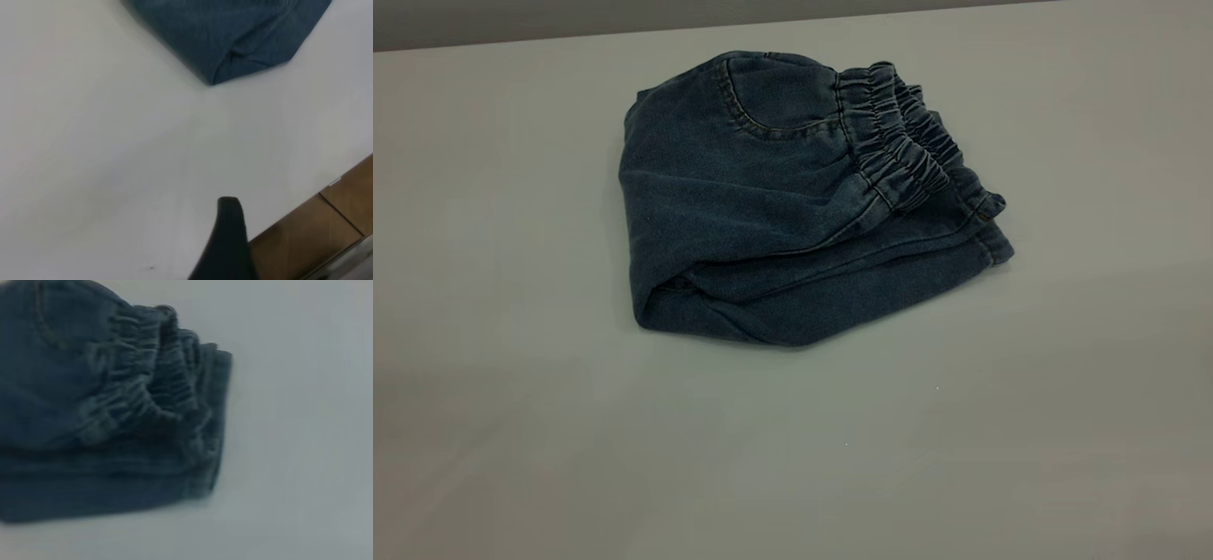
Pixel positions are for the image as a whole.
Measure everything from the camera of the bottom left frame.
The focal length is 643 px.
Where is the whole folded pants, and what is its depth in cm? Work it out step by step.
Location: (51, 416)
Edge pixels: (40, 520), (115, 293)
Size in pixels = sqrt((115 - 40)**2 + (520 - 293)**2) = 239 px
True size ~ 20.9 cm
Distance from the camera = focal length * true size / size in pixels = 643 * 20.9 / 239 = 56.2 cm
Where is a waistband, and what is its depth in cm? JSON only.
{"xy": [145, 363], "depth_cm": 54.2}
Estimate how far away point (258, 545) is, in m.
0.523
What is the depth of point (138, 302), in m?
0.711
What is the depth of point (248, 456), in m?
0.578
